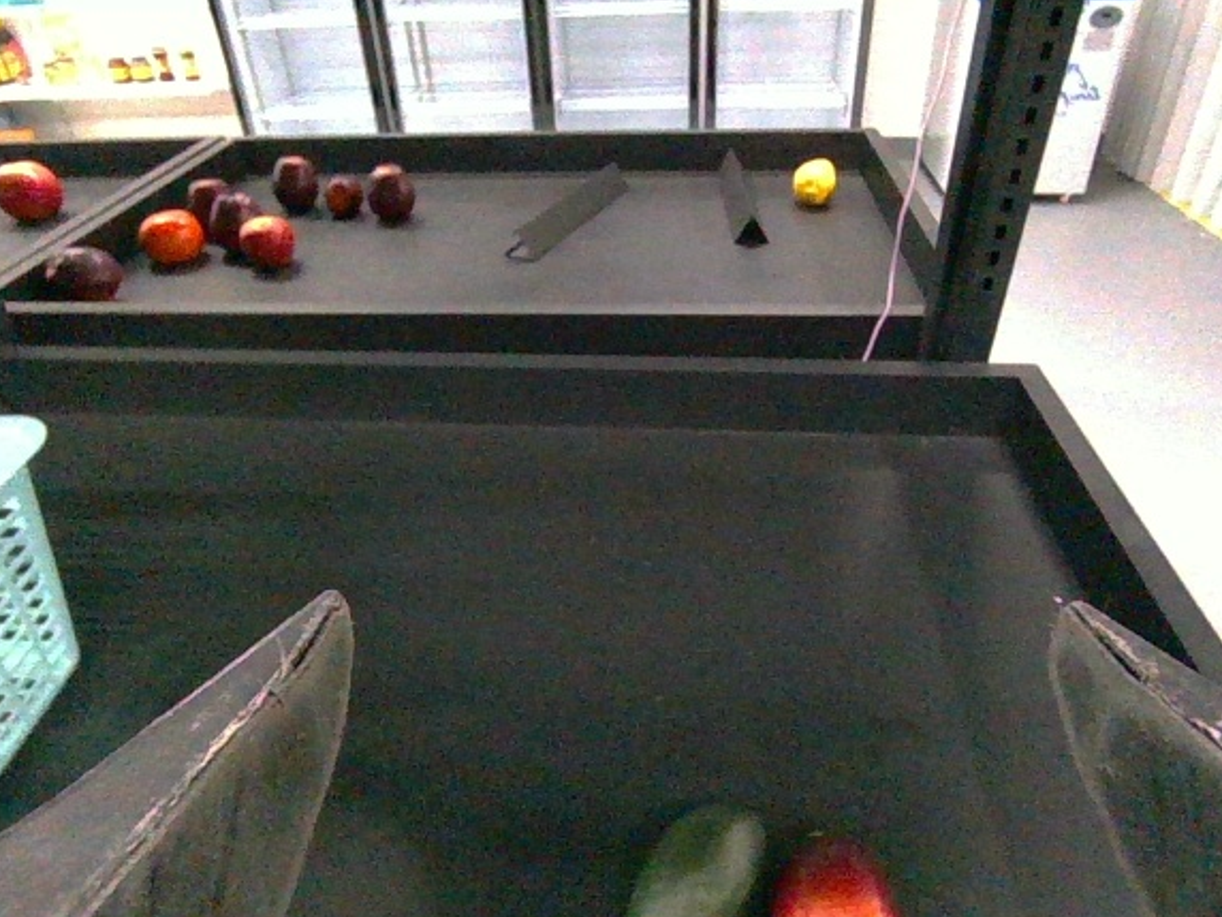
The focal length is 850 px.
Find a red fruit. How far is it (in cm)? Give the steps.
Pixel: (832, 892)
Edges: (778, 889), (889, 889)
Size in the image = 889 − 778 = 111 px
Actual size ≈ 5.6 cm
Distance from the camera = focal length × actual size ÷ size in the image = 850 × 5.6 ÷ 111 = 42.9 cm
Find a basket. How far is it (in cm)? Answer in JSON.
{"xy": [11, 635], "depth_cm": 51.9}
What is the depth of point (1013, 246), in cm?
77.0
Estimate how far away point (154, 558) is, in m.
0.708
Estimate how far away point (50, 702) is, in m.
0.570
